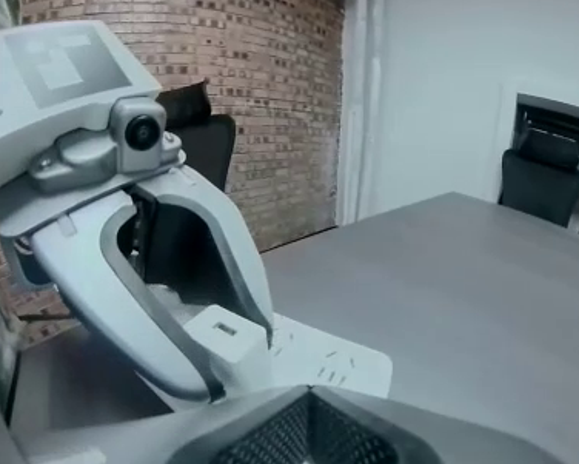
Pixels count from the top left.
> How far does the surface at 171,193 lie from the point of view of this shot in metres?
around 0.115 m
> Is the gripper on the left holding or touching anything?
Yes, its fingers are around a white, boxy object with a small slot on top.
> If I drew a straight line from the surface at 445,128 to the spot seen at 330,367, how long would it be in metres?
around 1.685 m
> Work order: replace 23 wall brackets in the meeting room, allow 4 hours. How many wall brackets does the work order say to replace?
The work order says to replace 23 wall brackets.
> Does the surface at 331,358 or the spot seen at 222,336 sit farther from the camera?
the surface at 331,358
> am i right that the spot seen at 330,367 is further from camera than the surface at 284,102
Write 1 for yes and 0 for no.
0
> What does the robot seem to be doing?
It seems to be plugging something into, or unplugging it from, a set of sockets.
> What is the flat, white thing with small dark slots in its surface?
A power strip, by the look of it
